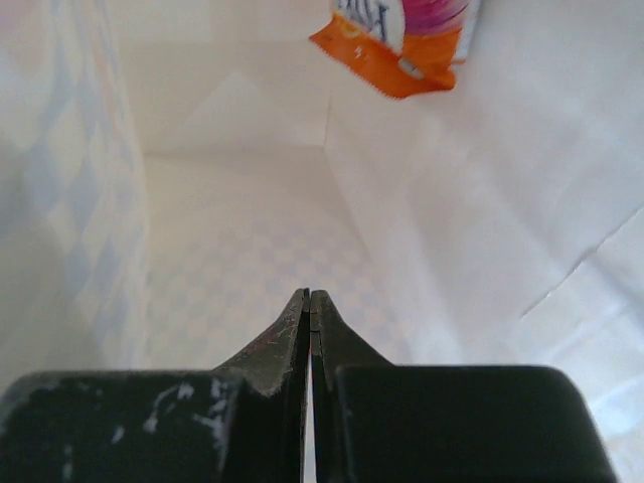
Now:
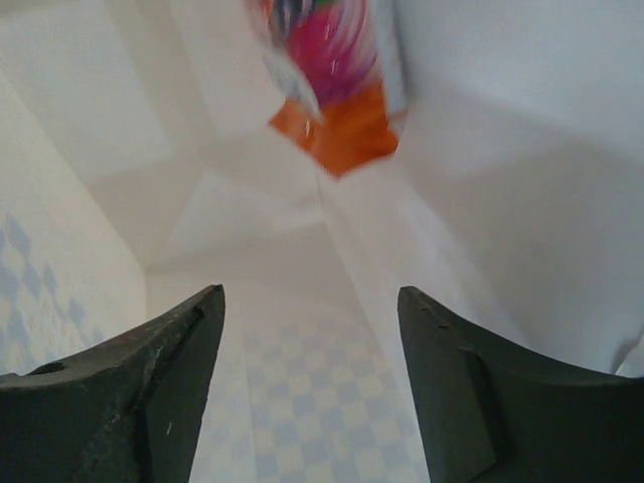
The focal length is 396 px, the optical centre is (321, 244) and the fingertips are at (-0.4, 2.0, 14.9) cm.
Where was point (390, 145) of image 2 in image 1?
[450, 83]
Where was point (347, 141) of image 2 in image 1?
[415, 70]
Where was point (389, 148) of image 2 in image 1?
[449, 85]
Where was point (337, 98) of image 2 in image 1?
[422, 31]
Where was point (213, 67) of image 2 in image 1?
out of view
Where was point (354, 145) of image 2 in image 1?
[420, 75]
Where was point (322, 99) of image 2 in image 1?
[410, 28]
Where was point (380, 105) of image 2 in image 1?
[452, 48]
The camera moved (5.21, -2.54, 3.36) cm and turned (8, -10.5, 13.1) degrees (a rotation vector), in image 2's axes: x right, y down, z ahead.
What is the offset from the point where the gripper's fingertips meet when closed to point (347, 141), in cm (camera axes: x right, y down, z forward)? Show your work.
In image 1: (415, 70)
Lens distortion: small
With the camera's turn undone = (415, 70) rotated by (-8, 10.5, -13.1) degrees = (451, 101)
Shift in x = 451 - 347 = 104 px
Pixels from centre = 451 - 321 = 130 px
Depth = (focal length * move right - pixels from centre * move ahead) / shift = (396 * 5.21 - 130 * 3.36) / 104 = (2063.16 - 436.8) / 104 = 1626.36 / 104 = 15.6 cm
Right of the camera = (x - centre x) * depth / focal length = (347 - 321) * 15.6 / 396 = 1.0 cm
Down from the camera = (y - centre y) * depth / focal length = (141 - 244) * 15.6 / 396 = -4.1 cm
From the fingertips = (right, down, depth) - fingertips = (1.0, -4.1, 15.6) - (-0.4, 2.0, 14.9) = (1.4, -6.1, 0.7) cm
Is that point where the fingertips would close? no
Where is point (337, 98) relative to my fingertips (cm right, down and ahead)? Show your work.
In image 1: (422, 31)
Lens distortion: small
With the camera's turn undone = (422, 31) rotated by (-8, 10.5, -13.1) degrees = (448, 64)
Shift in x = 448 - 337 = 111 px
Pixels from centre = 448 - 321 = 127 px
Depth = (focal length * move right - pixels from centre * move ahead) / shift = (396 * 5.21 - 127 * 3.36) / 111 = (2063.16 - 426.72) / 111 = 1636.44 / 111 = 14.7 cm
Right of the camera = (x - centre x) * depth / focal length = (337 - 321) * 14.7 / 396 = 0.6 cm
Down from the camera = (y - centre y) * depth / focal length = (98 - 244) * 14.7 / 396 = -5.4 cm
From the fingertips = (right, down, depth) - fingertips = (0.6, -5.4, 14.7) - (-0.4, 2.0, 14.9) = (1.0, -7.4, -0.2) cm
Is that point where the fingertips would close? no
